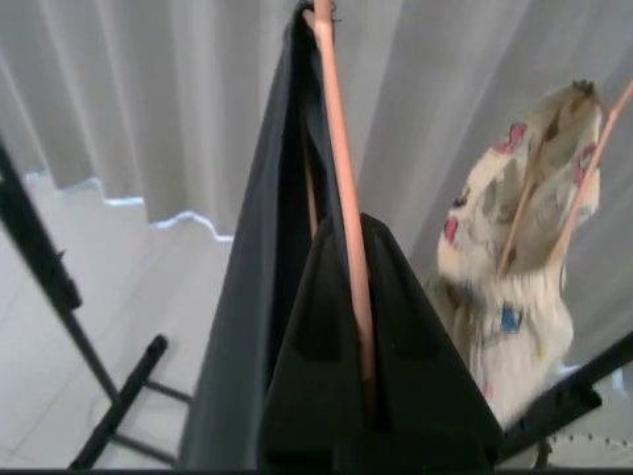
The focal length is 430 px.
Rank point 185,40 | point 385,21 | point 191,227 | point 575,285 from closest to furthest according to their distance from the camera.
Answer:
point 385,21 < point 185,40 < point 575,285 < point 191,227

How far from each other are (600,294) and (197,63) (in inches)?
48.20

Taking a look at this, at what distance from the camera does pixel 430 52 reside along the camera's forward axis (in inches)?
33.14

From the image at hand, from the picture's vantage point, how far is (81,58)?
43.53 inches

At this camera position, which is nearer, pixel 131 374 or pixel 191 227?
pixel 131 374

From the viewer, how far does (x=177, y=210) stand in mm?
1454

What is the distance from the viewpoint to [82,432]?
1.012 m

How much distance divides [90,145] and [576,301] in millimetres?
1539

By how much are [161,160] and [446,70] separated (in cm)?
86.8

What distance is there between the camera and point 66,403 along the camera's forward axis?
104.9 cm

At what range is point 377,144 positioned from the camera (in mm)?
1030

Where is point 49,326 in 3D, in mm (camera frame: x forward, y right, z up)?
(1163, -740, -246)

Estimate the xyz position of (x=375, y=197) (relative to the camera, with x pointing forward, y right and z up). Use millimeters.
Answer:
(1156, 158, 110)

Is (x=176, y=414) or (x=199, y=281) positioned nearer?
(x=176, y=414)

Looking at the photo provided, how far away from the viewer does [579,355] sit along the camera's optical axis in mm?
1308

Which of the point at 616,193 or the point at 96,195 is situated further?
the point at 96,195

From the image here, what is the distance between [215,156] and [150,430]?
29.16 inches

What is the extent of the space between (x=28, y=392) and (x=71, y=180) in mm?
735

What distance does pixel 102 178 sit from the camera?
4.650 ft

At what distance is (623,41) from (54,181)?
160.2 centimetres

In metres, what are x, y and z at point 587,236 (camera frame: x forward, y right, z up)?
(1.026, 0.657, 0.002)

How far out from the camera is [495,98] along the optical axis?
2.822 ft

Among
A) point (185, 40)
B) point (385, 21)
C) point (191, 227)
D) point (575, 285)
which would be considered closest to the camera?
point (385, 21)
